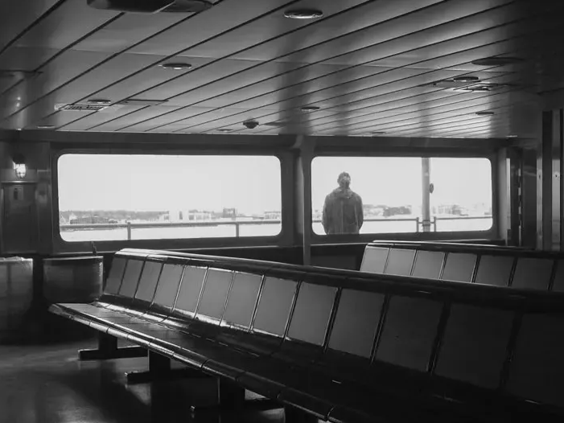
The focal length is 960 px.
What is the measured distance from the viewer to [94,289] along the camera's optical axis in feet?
40.8

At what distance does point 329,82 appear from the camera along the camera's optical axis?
28.3 ft

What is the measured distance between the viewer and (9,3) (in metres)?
5.36

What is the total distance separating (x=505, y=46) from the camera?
6891mm

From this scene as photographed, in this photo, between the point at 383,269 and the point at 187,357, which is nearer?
the point at 187,357

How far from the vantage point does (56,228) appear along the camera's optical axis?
1334 cm

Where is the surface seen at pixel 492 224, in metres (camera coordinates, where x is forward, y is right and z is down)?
(17.02, 3.81, 0.24)

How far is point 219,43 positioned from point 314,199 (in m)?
9.33

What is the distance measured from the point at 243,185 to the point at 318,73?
687cm

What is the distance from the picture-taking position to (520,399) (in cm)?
414

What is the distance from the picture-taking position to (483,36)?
21.3ft

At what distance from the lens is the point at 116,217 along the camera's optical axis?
1389 cm

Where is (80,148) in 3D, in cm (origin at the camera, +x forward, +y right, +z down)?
(1353, -278, -87)

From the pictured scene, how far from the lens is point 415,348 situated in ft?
16.4

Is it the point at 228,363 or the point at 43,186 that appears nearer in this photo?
the point at 228,363

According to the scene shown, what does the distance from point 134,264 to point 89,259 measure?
81.5 inches

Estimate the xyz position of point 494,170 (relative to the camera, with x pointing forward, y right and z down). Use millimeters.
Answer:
(17113, 3849, -752)

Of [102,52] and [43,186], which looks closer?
[102,52]

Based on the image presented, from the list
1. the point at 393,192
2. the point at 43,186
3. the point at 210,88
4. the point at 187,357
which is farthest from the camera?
the point at 393,192

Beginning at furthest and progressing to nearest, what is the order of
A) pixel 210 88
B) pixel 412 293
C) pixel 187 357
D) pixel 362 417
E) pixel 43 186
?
pixel 43 186, pixel 210 88, pixel 187 357, pixel 412 293, pixel 362 417

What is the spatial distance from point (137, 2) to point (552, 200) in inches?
265

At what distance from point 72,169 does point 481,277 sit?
687 centimetres

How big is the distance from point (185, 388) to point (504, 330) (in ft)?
13.7
